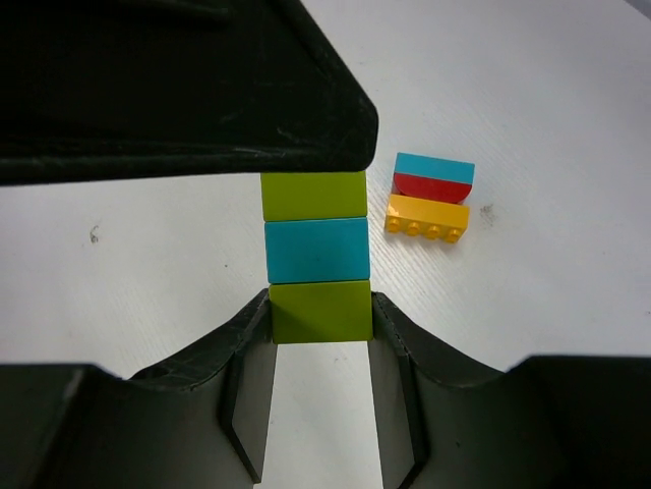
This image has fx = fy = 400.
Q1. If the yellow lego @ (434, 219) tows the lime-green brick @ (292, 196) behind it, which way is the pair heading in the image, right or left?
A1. Right

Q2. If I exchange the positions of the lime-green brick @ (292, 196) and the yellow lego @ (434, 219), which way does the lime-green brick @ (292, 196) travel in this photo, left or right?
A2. Right

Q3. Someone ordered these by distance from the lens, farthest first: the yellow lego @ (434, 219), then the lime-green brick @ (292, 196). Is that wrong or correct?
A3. Correct

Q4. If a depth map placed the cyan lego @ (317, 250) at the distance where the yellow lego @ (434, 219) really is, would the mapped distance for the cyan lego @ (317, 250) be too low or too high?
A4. Too high

